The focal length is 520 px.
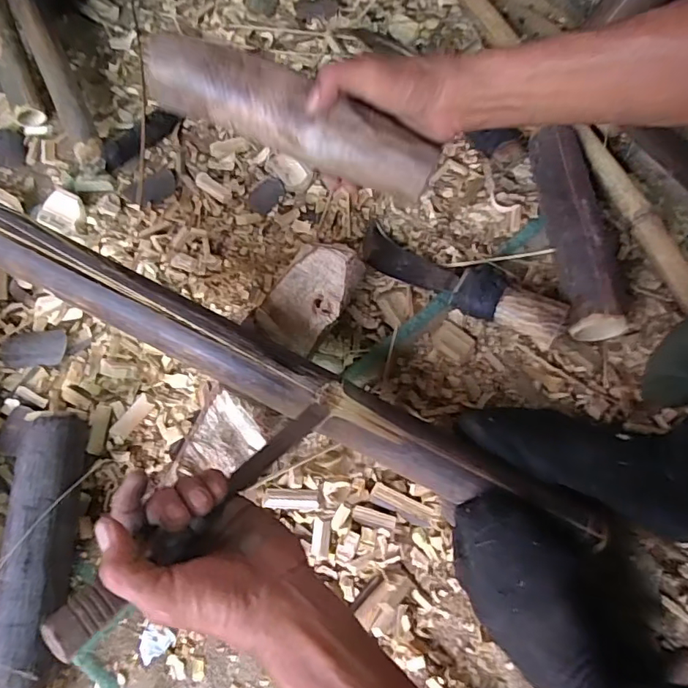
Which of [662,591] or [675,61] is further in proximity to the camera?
[662,591]

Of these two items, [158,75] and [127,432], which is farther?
[127,432]

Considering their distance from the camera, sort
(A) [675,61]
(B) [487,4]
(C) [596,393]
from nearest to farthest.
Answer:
(A) [675,61]
(C) [596,393]
(B) [487,4]

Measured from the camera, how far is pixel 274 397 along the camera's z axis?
0.45 metres

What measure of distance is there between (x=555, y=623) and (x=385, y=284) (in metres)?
0.35

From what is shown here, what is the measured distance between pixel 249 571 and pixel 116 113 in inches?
23.86

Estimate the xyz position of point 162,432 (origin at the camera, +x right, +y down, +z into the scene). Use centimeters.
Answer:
(-18.8, 9.2, 51.1)

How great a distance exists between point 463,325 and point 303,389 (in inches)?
8.78

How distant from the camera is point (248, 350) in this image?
0.43 meters

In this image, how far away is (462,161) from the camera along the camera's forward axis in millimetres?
666

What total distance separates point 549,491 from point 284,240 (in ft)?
1.23

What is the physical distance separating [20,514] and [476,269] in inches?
20.39

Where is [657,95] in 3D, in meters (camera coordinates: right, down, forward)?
(0.209, -0.167, 0.376)

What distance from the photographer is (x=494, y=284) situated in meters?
0.56

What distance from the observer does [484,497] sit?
0.46 m

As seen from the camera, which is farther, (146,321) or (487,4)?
(487,4)

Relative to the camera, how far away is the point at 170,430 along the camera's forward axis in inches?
20.17

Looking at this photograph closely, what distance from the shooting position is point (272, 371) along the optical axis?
441 millimetres

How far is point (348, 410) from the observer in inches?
17.73

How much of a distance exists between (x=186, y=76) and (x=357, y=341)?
0.30m

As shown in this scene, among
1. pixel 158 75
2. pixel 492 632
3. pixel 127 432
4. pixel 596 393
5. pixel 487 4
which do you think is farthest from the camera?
pixel 487 4

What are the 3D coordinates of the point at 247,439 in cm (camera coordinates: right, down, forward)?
(-9.2, 9.0, 47.3)

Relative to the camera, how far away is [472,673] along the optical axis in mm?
463
